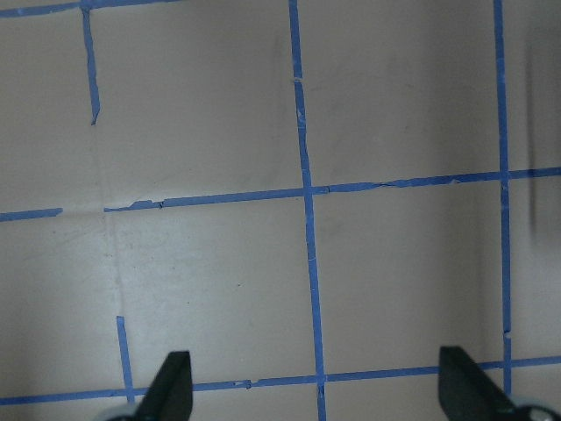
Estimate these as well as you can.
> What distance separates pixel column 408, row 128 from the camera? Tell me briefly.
Approximately 19.1 inches.
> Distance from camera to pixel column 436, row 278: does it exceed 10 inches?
Yes.
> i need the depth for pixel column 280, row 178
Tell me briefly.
Approximately 19.4 inches.
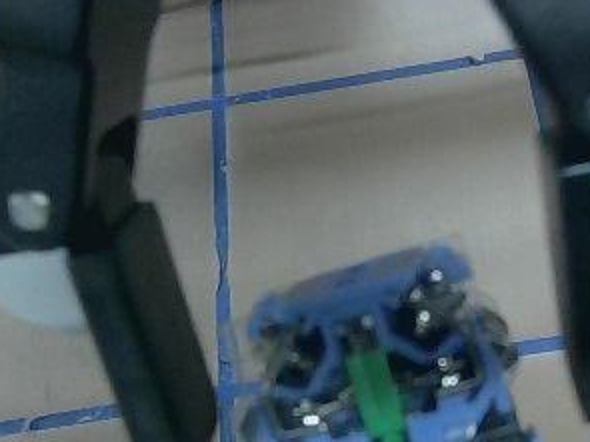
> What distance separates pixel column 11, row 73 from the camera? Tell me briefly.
Approximately 4.4 inches.
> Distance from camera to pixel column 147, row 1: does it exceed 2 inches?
Yes.
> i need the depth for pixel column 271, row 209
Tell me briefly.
Approximately 26.4 inches.
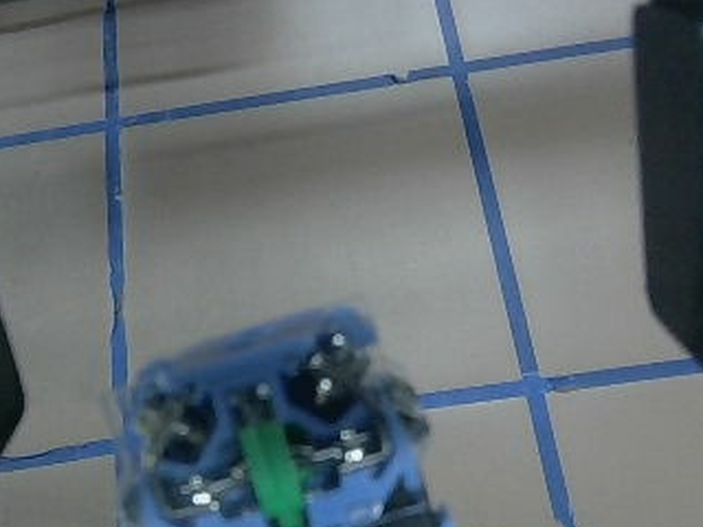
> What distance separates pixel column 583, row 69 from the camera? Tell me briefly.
Approximately 27.6 inches.
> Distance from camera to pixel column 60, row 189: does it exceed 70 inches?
No.
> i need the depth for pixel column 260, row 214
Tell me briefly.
Approximately 26.0 inches.
